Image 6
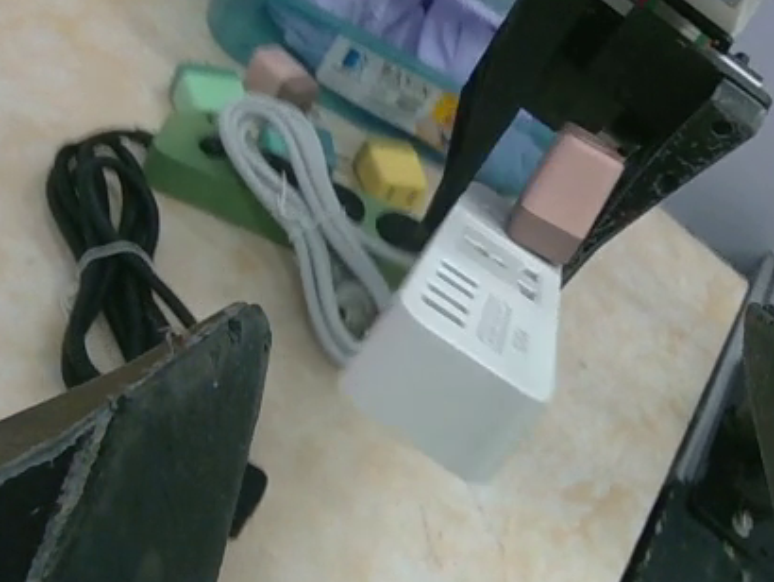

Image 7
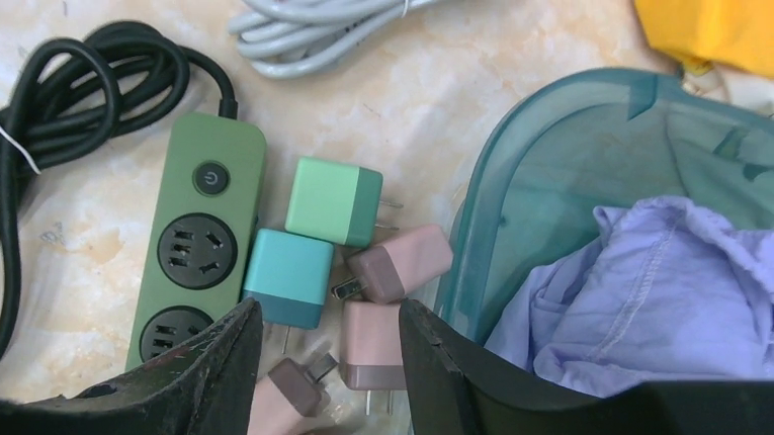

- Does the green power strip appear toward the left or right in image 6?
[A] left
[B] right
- A
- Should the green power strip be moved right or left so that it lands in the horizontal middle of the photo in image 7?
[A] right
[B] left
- A
